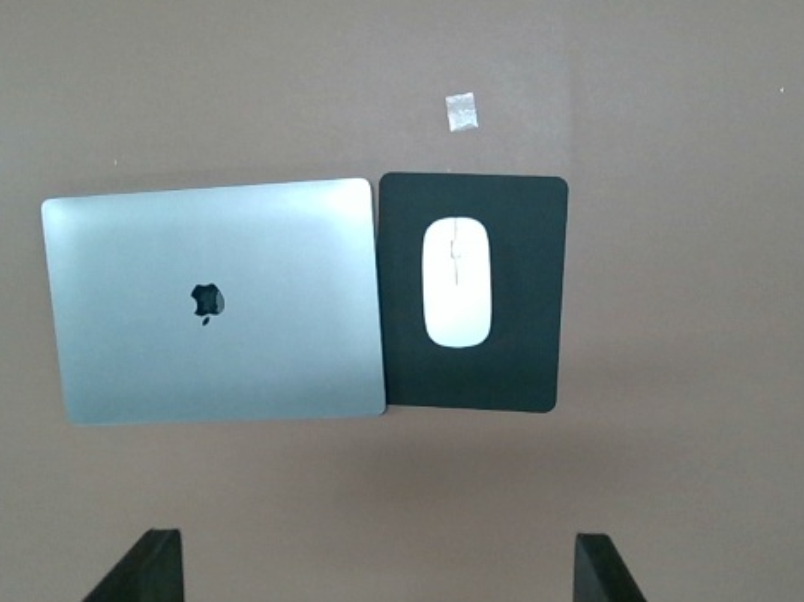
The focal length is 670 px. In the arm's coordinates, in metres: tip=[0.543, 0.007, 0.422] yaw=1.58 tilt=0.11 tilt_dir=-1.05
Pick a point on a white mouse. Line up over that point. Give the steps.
White mouse: pixel (456, 280)
Going straight down, the gripper lands at: (456, 299)
Error right in the picture ≈ 0.001 m
Error up in the picture ≈ 0.017 m
Picture right, in the arm's axes = (cos(yaw), sin(yaw)) = (cos(1.58), sin(1.58)) = (-0.009, 1.000)
Picture up, in the arm's axes = (-sin(yaw), cos(yaw)) = (-1.000, -0.009)
Move = error right × picture right + error up × picture up = 0.001 × (-0.009, 1.000) + 0.017 × (-1.000, -0.009) = (-0.017, 0.001) m
Goal = tip + move = (0.543, 0.007) + (-0.017, 0.001) = (0.526, 0.008) m
Length of the move = √((-0.017)² + 0.001²) = 0.017 m
Lined up to begin with (within 0.02 m)? 0.017 < 0.02, so yes
